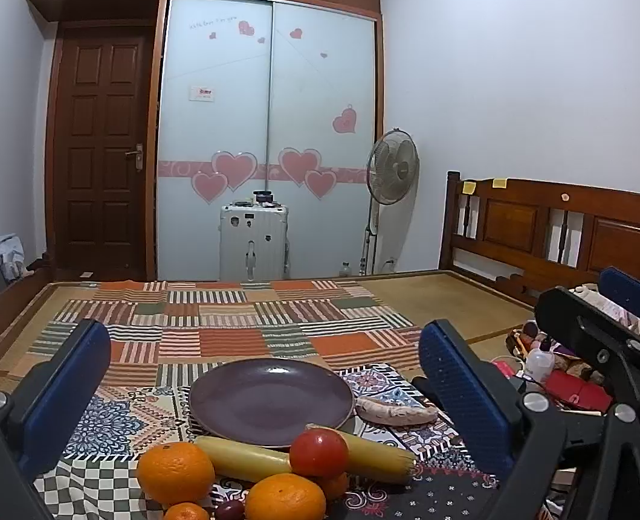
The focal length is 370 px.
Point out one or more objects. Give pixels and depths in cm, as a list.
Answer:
- tomato (318, 452): 26.9 cm
- purple plate (271, 402): 43.6 cm

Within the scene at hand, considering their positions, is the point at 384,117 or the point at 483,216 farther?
the point at 384,117

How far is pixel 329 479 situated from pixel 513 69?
1733 mm

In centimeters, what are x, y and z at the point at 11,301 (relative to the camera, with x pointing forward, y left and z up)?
(83.5, 91.6, -16.1)

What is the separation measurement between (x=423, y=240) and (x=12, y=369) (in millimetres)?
2061

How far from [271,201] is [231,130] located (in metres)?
0.54

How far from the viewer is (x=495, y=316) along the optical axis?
1.28 m

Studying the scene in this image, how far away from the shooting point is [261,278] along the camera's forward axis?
6.653ft

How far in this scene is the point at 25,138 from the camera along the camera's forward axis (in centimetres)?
194.1

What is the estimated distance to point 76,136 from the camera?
2.26m

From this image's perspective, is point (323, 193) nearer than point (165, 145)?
No

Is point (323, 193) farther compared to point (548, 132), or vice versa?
point (323, 193)

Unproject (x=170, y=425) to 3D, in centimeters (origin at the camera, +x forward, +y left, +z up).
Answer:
(37.6, 16.4, -19.8)

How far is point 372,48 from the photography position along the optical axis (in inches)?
92.04

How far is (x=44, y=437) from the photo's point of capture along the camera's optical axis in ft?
0.20

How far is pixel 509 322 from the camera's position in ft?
4.03

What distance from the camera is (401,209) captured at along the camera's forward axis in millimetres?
2332

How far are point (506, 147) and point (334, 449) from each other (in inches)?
63.96
